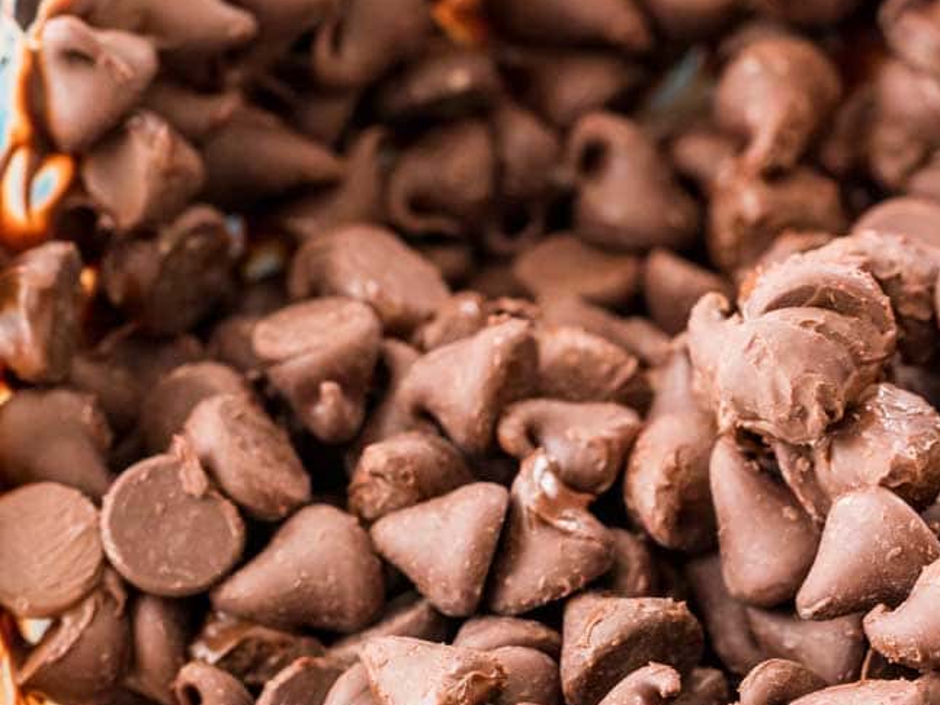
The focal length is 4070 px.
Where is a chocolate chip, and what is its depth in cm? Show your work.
Pixel: (307, 576)
Opposite edges: (212, 599), (375, 560)
Size in the image = √((375 − 212)² + (599 − 560)²) = 168 px
Actual size ≈ 1.1 cm
Distance from the camera = focal length × actual size ÷ size in the image = 4070 × 1.1 ÷ 168 = 26.6 cm
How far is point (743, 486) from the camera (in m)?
0.25
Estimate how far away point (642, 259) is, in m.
0.29
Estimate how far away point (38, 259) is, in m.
0.26
